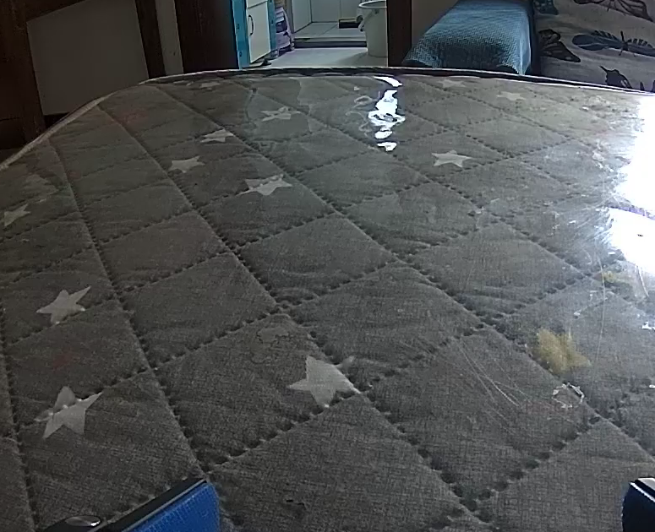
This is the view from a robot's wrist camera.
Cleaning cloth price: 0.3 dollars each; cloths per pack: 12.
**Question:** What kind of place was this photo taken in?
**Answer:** Inside a home.

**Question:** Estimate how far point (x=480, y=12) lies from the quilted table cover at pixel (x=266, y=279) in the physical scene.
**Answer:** ~136.0 cm

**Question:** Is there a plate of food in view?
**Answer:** No, there isn't.

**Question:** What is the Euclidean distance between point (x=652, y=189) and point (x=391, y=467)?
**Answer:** I get 22.5 cm.

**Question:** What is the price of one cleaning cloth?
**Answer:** One cleaning cloth costs 0.3 dollars.

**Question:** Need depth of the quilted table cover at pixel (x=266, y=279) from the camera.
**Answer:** 25.1 cm from the camera.

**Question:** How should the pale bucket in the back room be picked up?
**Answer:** Upright, by its rim or handle.

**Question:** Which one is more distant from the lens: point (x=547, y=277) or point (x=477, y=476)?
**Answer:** Point (x=547, y=277) is the more distant one.

